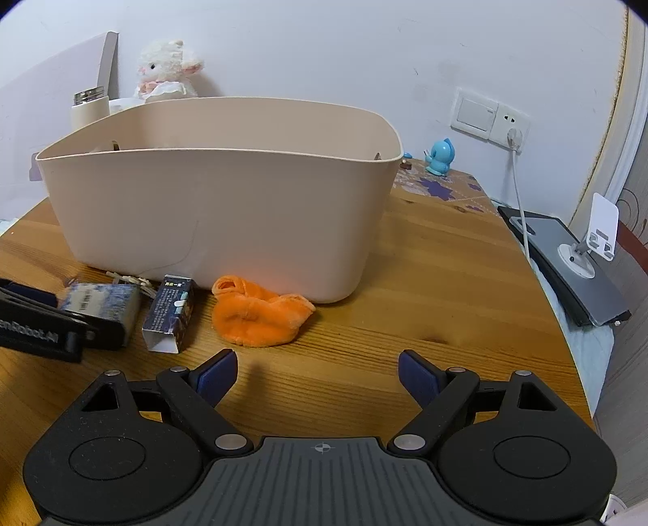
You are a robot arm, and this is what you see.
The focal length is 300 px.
**Question:** Suppose a tracker confused the two and placed the blue figurine at the plush lamb's location. In the image, is its error toward the right or left?
**Answer:** left

**Question:** For a loop over y counting down from height-1 in top-left-origin pixel coordinates, which is reached first, the plush lamb or the blue figurine?
**Answer:** the blue figurine

**Question:** If the gripper were directly over the plush lamb but should be over the blue figurine, which way should it shift to correct the error, right or left?
**Answer:** right

**Question:** If the arm reached for the image centre instead of the carton at (169, 314), which way would it be off from the carton at (169, 314), left or right?
**Answer:** right

